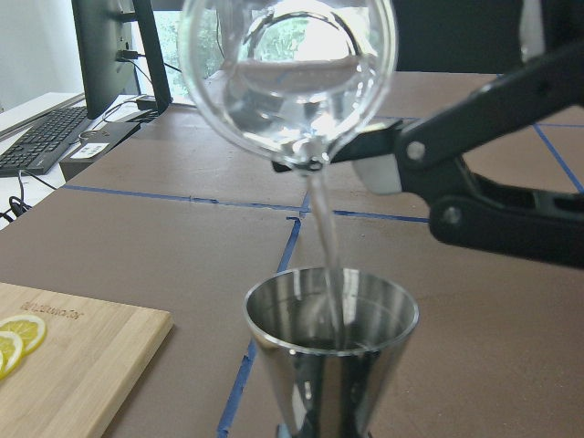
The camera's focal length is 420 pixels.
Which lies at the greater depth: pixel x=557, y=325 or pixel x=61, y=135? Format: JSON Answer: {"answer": "pixel x=61, y=135"}
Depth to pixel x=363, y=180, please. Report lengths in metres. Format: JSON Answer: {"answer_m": 0.132}
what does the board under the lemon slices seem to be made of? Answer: it looks like it's made of light wood.
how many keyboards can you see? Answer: just one
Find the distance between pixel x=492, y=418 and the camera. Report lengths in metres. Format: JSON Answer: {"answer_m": 0.334}
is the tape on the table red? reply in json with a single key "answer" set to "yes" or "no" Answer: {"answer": "no"}
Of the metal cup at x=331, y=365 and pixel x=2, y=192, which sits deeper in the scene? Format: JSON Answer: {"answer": "pixel x=2, y=192"}
